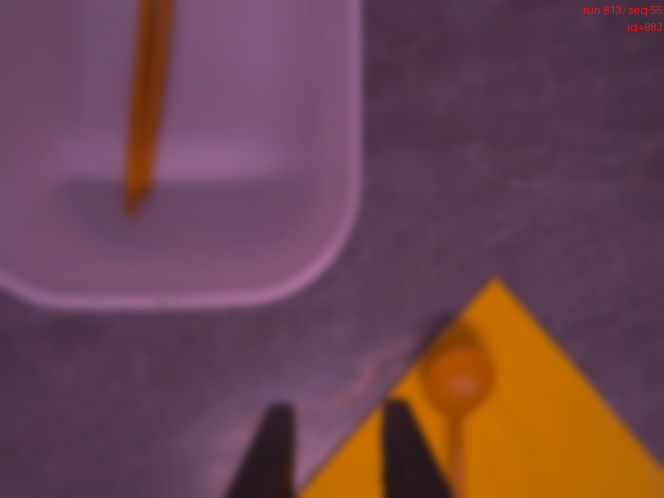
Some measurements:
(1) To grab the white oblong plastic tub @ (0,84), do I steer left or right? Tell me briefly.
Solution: I'm going with left.
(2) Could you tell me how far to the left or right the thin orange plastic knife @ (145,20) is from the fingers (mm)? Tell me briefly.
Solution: 100 mm left.
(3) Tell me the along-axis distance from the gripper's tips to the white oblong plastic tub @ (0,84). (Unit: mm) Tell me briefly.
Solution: Approx. 123 mm.
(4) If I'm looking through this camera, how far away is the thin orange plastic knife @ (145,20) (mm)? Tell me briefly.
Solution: Approximately 230 mm.
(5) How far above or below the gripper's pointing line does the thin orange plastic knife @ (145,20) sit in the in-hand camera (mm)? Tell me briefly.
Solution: 64 mm up relative to the gripper axis.
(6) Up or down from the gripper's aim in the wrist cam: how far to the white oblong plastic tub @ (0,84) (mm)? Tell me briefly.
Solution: Jog 45 mm up.
